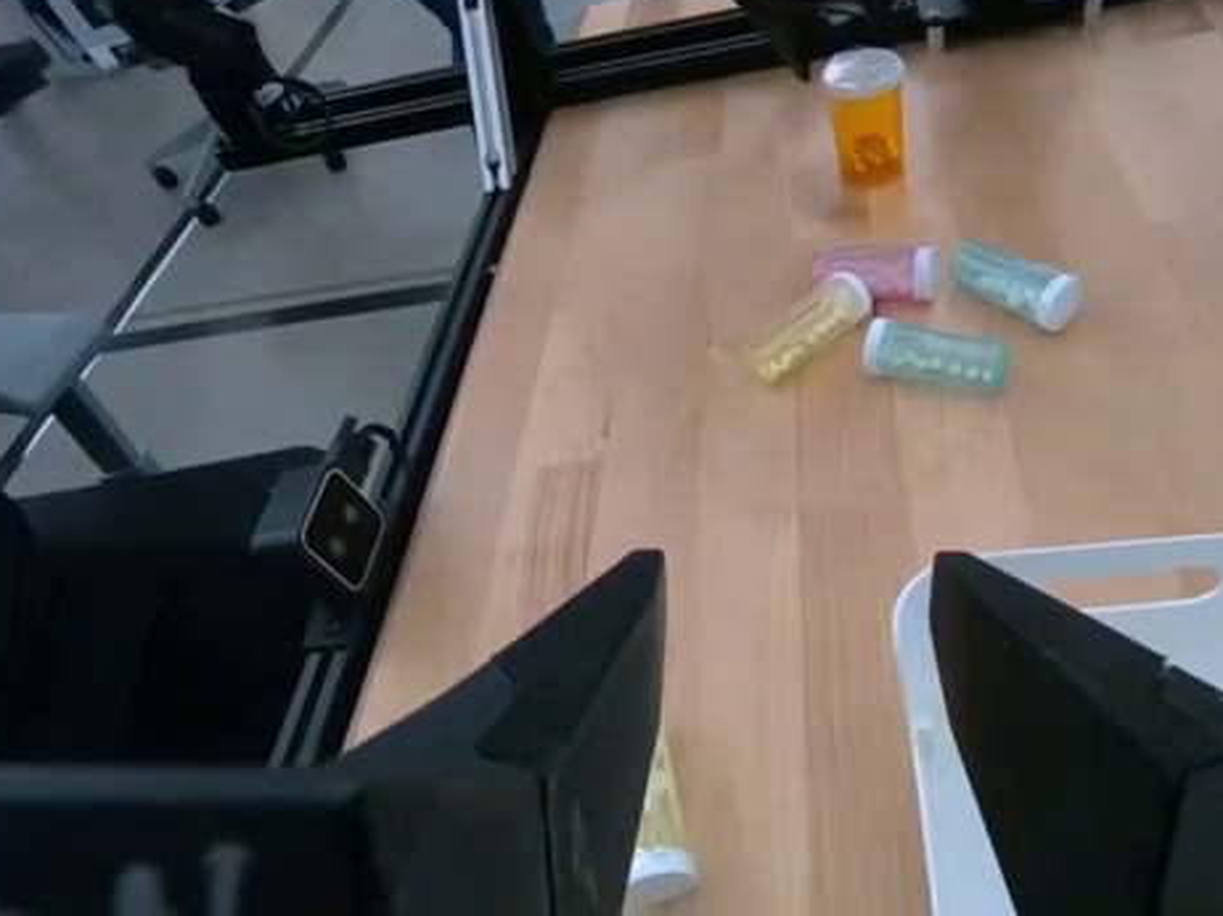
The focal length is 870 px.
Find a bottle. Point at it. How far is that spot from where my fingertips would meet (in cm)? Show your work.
Where the fingertips would meet: pixel (808, 585), depth ≈ 10.9 cm
Bottle: pixel (1012, 281), depth ≈ 42.1 cm
Ahead = object depth - fingertip depth = 42.1 - 10.9 = 31.2 cm
Right of the fingertips ≈ 13.0 cm
Down from the fingertips ≈ -9.4 cm
Straight-line distance = √(ahead² + right² + down²) = √(31.2² + 13.0² + (-9.4)²) = 35.1 cm
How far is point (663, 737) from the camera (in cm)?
31.7
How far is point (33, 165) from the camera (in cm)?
292.0
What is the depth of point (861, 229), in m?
0.50
